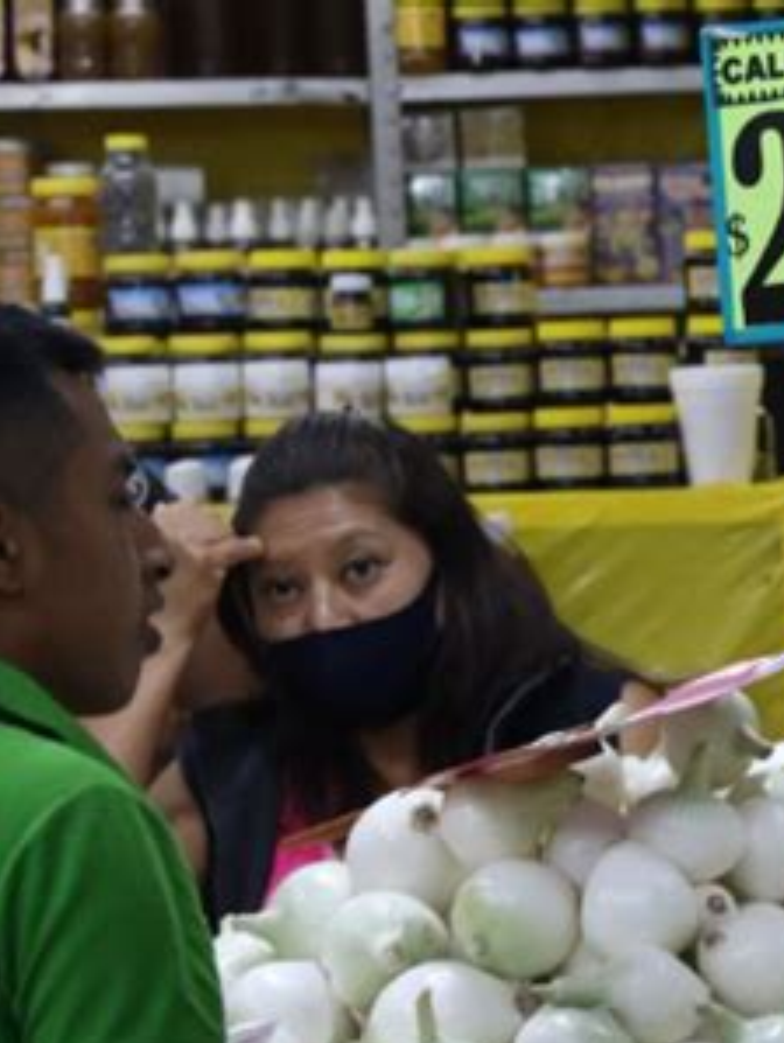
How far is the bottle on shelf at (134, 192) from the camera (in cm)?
584.0
